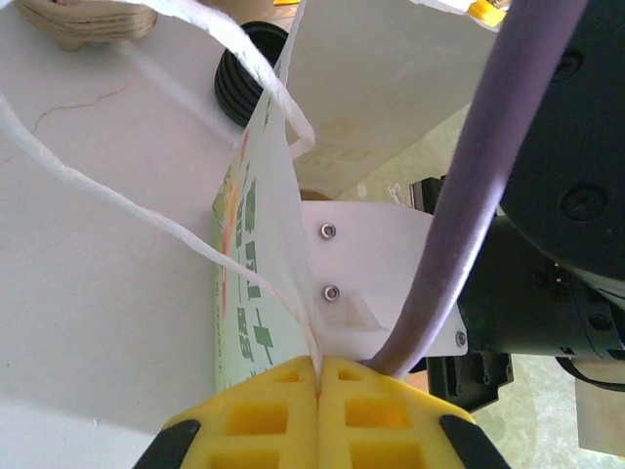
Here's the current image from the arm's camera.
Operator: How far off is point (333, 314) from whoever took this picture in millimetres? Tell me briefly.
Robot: 118 millimetres or so.
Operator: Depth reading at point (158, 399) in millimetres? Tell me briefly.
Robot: Roughly 299 millimetres from the viewpoint.
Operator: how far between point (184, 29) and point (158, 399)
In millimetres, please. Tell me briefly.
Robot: Just about 353 millimetres.
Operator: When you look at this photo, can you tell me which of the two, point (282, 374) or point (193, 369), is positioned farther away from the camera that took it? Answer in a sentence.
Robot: The farther one is point (193, 369).
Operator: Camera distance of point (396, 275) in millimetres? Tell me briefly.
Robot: Somewhere near 129 millimetres.
